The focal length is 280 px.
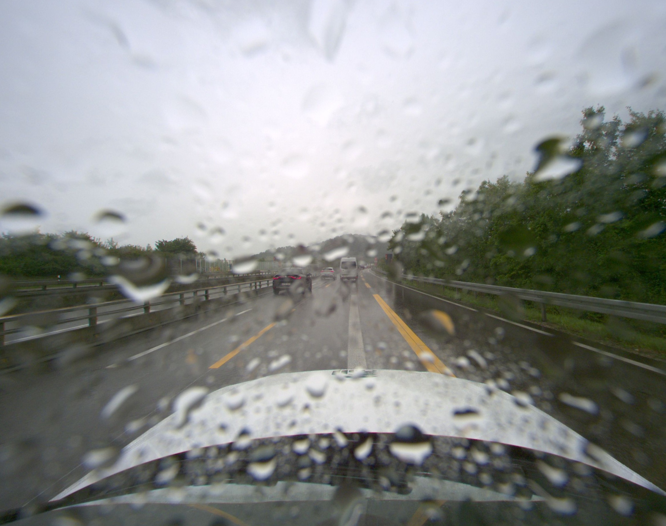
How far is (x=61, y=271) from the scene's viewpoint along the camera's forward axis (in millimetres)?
38631

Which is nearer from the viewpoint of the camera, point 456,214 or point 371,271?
point 456,214

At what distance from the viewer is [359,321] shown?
7474 mm

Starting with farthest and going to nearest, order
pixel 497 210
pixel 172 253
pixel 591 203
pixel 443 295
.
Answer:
1. pixel 172 253
2. pixel 497 210
3. pixel 443 295
4. pixel 591 203

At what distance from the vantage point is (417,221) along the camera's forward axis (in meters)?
43.0

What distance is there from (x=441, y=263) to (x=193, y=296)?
80.5 ft

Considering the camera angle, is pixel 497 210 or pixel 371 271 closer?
pixel 497 210

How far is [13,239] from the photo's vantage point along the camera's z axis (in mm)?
34534

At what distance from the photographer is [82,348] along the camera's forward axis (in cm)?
573

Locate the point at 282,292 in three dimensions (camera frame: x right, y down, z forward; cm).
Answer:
(-262, 154, 1491)

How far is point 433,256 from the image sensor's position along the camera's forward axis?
29635mm

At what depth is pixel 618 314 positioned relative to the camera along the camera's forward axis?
504 cm

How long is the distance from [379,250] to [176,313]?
2434 inches

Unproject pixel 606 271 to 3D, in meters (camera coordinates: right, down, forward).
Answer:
(9.06, 0.27, 8.52)

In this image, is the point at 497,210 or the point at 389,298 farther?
the point at 389,298

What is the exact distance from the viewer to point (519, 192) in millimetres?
13140

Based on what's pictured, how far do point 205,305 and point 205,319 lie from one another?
139cm

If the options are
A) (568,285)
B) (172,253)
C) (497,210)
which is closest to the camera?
(568,285)

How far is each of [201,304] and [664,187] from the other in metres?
14.9

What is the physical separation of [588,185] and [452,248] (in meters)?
13.8

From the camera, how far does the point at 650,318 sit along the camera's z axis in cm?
449

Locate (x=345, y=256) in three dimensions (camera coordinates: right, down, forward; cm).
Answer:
(137, -62, 2858)

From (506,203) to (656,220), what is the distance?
764 cm
